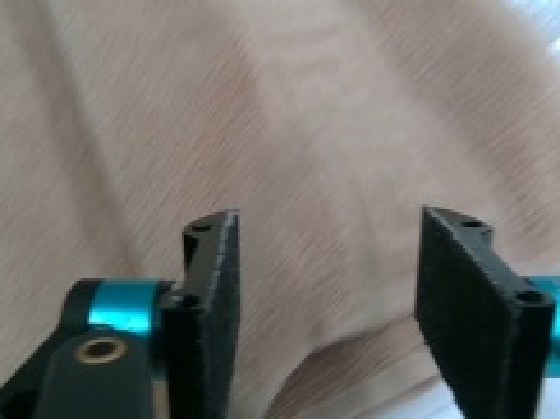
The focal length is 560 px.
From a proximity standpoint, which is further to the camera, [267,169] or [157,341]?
[267,169]

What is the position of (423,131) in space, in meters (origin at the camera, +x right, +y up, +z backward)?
(0.044, 0.024, -0.173)

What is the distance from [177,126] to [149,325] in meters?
0.111

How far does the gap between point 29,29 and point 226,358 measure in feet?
0.643

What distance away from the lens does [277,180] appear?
0.160 meters

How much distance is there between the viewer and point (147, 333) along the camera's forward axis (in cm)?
7.6

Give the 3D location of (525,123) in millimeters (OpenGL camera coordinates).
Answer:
(75, 26, -172)

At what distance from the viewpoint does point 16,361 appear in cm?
15.1

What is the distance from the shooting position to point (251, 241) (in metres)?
0.152

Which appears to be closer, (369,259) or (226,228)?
(226,228)

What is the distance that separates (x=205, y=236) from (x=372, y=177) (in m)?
0.079

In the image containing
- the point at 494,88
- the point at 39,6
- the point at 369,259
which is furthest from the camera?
the point at 39,6

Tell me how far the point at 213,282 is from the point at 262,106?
10.1cm

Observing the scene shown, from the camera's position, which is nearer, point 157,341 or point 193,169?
point 157,341

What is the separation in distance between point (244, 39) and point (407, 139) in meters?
0.063

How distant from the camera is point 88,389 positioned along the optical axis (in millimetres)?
61

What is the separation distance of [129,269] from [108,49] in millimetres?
85

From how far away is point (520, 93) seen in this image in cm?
17.8

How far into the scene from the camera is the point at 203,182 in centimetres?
16.7

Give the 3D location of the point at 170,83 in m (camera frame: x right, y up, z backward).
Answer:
(-0.037, 0.042, -0.187)

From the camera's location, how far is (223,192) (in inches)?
6.47

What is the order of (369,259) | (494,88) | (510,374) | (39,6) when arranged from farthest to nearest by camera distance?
(39,6) → (494,88) → (369,259) → (510,374)

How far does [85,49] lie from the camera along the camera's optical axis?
20.3 centimetres
